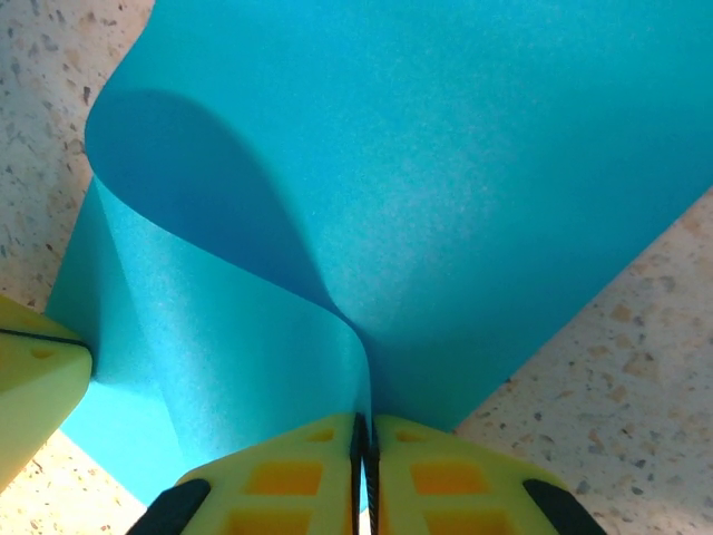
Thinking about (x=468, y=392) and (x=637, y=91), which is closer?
(x=637, y=91)

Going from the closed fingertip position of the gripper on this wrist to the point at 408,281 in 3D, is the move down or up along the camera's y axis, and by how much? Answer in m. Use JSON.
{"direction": "up", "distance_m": 0.033}

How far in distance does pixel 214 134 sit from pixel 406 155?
0.127 feet

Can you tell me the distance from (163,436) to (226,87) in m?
0.089

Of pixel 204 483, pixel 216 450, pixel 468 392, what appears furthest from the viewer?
pixel 216 450

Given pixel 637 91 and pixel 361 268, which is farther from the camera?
pixel 361 268

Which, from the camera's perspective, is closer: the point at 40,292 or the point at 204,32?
the point at 204,32

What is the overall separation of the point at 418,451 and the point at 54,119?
10.5 centimetres

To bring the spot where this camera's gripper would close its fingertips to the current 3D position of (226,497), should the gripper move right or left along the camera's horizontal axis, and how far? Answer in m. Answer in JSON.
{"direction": "left", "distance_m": 0.019}

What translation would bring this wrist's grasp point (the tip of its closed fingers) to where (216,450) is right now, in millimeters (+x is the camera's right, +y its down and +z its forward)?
(-37, 10, 15)

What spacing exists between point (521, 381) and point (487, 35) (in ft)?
0.193

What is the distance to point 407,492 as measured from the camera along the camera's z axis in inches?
2.34

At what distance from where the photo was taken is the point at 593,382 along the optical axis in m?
0.076

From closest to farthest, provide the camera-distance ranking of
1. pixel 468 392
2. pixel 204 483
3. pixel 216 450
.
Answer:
pixel 204 483, pixel 468 392, pixel 216 450

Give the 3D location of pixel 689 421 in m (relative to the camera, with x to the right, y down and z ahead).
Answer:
(0.056, 0.025, 0.073)

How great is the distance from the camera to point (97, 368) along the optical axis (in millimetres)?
115

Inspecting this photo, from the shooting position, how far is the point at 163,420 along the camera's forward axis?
11.2cm

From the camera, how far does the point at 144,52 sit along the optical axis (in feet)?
0.281

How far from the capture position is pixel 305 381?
0.306 ft

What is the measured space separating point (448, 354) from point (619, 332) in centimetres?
2.9

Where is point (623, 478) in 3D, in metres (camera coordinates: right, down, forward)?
(0.048, 0.038, 0.079)

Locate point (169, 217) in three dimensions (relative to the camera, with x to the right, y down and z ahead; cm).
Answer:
(-4.1, -1.2, 9.4)

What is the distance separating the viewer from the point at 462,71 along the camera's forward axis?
6.9 centimetres

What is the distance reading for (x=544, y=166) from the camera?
0.068 meters

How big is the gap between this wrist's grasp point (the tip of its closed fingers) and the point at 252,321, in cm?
3.4

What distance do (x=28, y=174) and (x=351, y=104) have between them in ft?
0.277

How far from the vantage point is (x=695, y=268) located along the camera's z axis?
6.6cm
